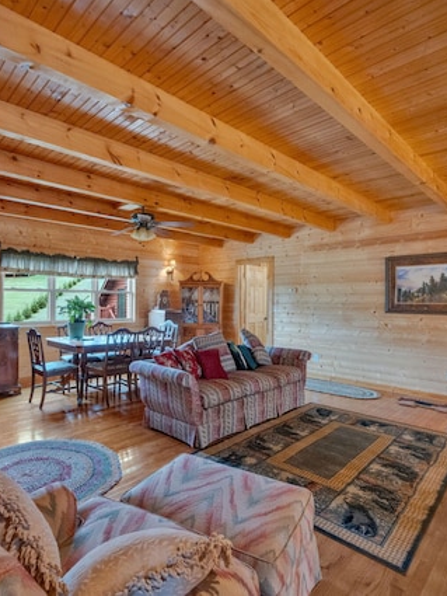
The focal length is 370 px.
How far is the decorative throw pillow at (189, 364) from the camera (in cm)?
352.9
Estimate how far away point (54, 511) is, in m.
1.28
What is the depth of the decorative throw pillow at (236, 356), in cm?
403.1
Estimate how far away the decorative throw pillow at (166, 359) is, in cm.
343.9
